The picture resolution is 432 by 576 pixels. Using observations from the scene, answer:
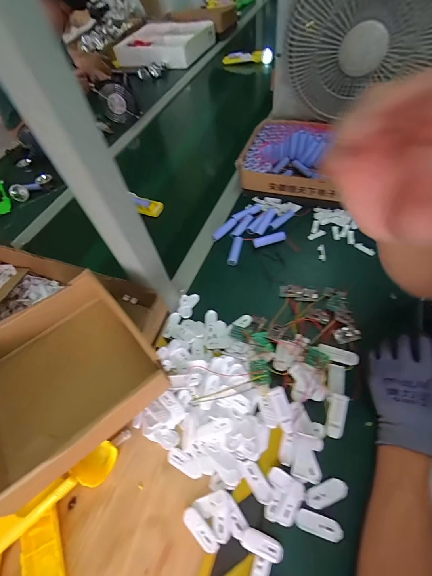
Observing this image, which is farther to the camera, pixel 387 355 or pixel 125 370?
pixel 125 370

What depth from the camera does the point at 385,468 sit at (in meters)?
0.34

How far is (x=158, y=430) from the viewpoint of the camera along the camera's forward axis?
0.39 metres

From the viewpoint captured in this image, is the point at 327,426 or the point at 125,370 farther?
the point at 125,370

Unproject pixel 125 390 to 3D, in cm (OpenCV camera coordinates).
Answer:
(-13.5, 15.3, 41.4)

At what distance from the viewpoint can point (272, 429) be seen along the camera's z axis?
0.38 metres

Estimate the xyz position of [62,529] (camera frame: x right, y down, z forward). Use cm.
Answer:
(-19.0, 30.0, 34.4)

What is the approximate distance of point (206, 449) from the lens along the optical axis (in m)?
0.37

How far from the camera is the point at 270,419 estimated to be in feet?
1.25

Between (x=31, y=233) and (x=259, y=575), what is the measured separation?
2.492 ft

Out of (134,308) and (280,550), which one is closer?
(280,550)

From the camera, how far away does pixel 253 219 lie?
0.61 m

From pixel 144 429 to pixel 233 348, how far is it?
0.573ft

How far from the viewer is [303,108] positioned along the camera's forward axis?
2.206ft

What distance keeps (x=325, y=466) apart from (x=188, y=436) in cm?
18.2

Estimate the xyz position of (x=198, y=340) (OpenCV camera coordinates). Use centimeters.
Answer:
(-2.9, 8.8, 46.2)

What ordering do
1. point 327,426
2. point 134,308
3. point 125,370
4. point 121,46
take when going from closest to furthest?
point 327,426 → point 125,370 → point 134,308 → point 121,46

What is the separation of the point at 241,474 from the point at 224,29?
1473 millimetres

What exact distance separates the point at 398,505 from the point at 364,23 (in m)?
0.74

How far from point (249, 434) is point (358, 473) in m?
0.14

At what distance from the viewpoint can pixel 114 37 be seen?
4.283 ft

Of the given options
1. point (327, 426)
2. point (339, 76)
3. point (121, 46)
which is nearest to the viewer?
point (327, 426)

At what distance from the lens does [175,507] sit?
1.135ft
